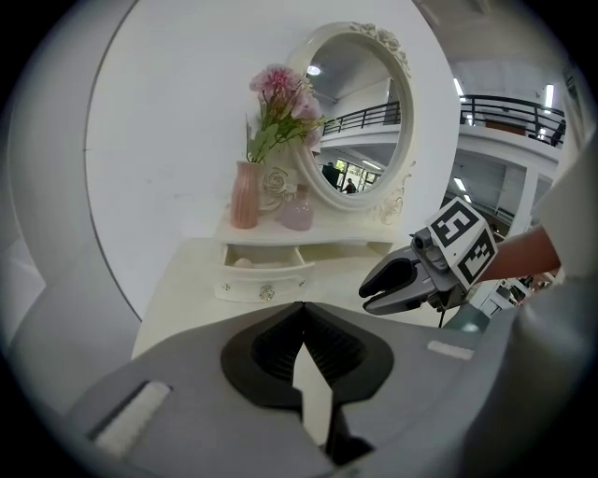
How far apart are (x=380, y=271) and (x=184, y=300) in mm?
343

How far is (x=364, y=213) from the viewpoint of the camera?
1.642ft

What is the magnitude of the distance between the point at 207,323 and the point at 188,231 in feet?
0.94

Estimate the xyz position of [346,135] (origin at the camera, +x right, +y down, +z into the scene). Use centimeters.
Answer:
(151.8, -333.7, 395.8)

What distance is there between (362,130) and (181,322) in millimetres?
5306

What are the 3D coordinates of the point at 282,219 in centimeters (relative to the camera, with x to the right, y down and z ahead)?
(-4.4, -4.2, 34.8)

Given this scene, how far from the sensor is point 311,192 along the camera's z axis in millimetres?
383

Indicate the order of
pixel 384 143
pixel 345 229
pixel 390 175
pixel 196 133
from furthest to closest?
pixel 384 143 → pixel 390 175 → pixel 345 229 → pixel 196 133

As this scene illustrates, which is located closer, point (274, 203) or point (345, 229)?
point (274, 203)

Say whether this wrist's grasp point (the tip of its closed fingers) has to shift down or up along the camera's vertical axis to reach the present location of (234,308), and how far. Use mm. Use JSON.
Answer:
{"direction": "down", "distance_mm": 71}

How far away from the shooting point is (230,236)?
0.25m

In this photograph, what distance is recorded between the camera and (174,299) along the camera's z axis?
7.42 inches

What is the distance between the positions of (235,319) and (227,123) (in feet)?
1.31

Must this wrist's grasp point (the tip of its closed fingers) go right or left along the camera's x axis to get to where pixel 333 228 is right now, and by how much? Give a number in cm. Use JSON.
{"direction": "right", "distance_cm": 9.0}

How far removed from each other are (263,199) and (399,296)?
1.134 feet

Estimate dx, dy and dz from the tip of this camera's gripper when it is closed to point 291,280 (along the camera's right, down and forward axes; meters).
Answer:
(-0.024, 0.023, 0.127)

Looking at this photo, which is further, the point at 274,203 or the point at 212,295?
the point at 274,203

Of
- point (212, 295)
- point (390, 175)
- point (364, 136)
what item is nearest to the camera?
point (212, 295)

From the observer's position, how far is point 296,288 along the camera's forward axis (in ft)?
0.82

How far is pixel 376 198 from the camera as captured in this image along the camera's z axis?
0.48 m

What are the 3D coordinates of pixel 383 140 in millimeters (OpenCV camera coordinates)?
(2211, -2559, 2996)

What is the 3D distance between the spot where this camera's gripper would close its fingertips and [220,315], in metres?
0.18

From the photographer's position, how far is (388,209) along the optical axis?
0.53m

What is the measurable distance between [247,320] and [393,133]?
4.34 metres

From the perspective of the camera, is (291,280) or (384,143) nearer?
(291,280)

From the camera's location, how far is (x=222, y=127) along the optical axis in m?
0.26

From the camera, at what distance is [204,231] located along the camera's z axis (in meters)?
0.36
